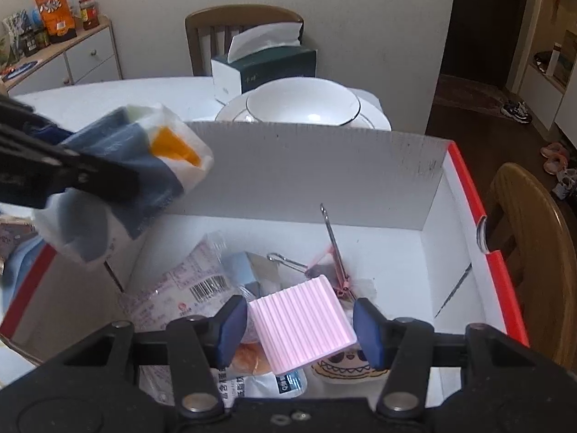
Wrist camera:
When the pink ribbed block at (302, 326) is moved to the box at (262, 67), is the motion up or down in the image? Up.
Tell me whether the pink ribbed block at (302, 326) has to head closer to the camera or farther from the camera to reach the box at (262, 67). Farther.
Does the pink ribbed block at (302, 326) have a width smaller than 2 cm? No.
